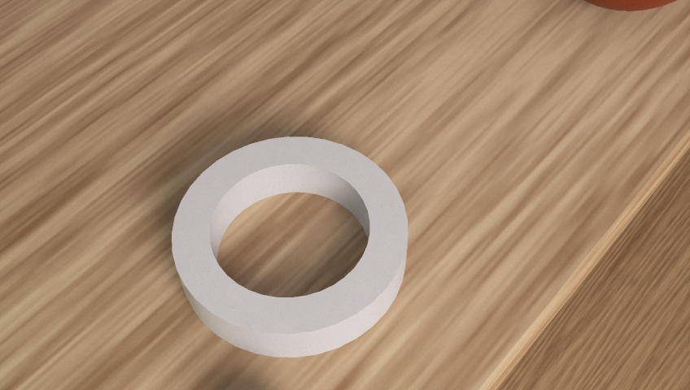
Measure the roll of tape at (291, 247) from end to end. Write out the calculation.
True span ≈ 10.9 cm
Opposite edges: (172, 247), (406, 247)
Apparent span = 406 − 172 = 234 px
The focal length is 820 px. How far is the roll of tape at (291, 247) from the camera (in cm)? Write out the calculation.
Distance from the camera = focal length × true span ÷ apparent span = 820 × 10.9 ÷ 234 = 38.2 cm
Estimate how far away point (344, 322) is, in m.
0.361
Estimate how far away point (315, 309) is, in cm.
36.2
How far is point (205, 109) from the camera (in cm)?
46.6
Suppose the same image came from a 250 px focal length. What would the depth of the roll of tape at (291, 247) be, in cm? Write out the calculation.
Distance from the camera = focal length × true span ÷ apparent span = 250 × 10.9 ÷ 234 = 11.6 cm
